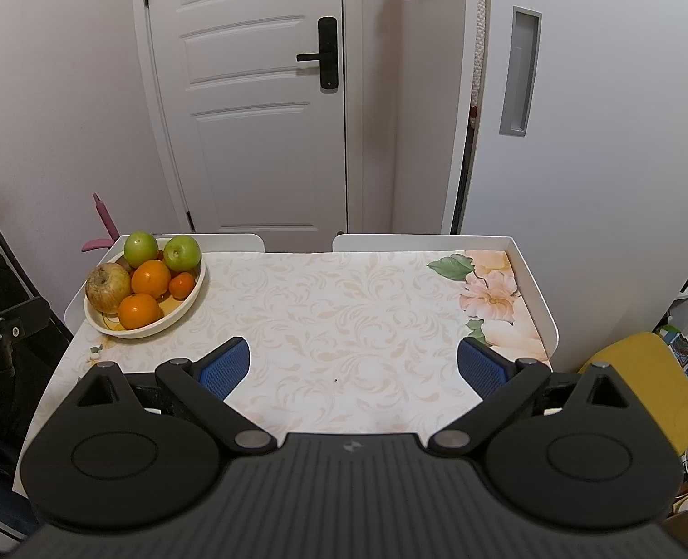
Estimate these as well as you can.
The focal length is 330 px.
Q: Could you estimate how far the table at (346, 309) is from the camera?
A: 0.428 m.
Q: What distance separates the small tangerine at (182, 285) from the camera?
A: 0.417 m.
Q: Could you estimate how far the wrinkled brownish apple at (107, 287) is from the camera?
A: 0.371 m.
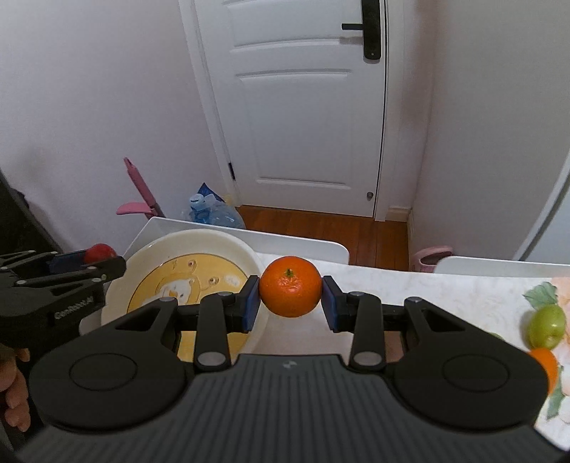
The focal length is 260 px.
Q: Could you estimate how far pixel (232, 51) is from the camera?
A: 0.939 m.
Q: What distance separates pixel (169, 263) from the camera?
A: 0.319 m.
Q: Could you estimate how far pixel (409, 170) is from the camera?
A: 1.128 m.
